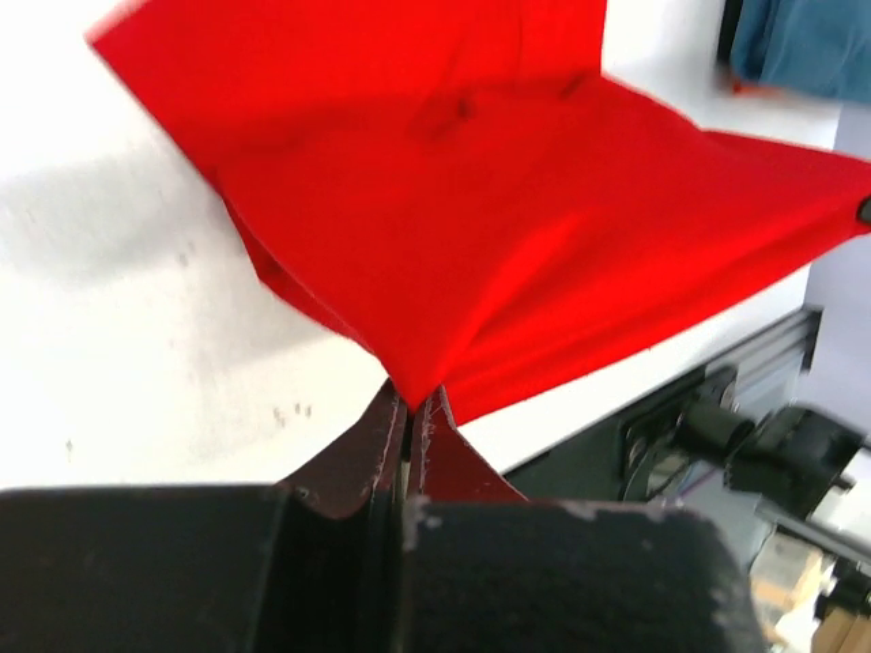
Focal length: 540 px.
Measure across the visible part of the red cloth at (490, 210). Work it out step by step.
True size ≈ 27.8 cm
Edge pixels: (230, 210), (856, 210)
Apparent size = 856 - 230 = 626 px
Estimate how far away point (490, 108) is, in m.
0.29
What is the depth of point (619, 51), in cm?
36.6
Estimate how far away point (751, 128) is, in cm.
49.1
